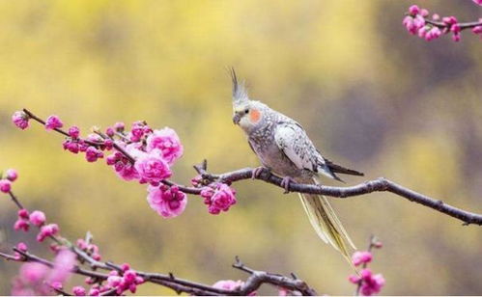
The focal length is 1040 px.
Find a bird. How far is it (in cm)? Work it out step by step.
Position in the image: (292, 160)
Endpoints: (230, 69), (355, 249)
Size in pixels = √((355 - 230)² + (249 - 69)²) = 219 px
Real size ≈ 28.9 cm
Depth = focal length × real size / size in pixels = 1040 × 28.9 / 219 = 137.2 cm
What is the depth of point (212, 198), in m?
1.114
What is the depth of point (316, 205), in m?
1.389
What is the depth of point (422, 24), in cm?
126.3
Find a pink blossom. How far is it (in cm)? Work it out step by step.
Position in the image: (166, 201)
Endpoints: (148, 194), (184, 207)
Size in pixels = √((184 - 148)² + (207 - 194)²) = 38 px
Real size ≈ 4.3 cm
Depth = focal length × real size / size in pixels = 1040 × 4.3 / 38 = 117.7 cm
